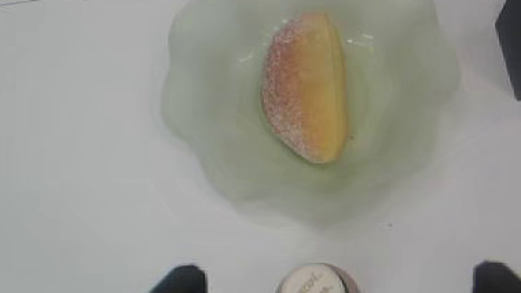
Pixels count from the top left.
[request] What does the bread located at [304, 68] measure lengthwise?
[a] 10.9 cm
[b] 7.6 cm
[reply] a
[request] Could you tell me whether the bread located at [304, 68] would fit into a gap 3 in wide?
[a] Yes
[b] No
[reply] a
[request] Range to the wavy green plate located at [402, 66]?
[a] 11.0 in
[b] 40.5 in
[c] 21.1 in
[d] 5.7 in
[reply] c
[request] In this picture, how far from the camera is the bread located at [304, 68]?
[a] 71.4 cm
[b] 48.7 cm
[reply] b
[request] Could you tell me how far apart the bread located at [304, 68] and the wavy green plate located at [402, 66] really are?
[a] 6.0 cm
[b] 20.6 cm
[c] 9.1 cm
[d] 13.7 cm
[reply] c
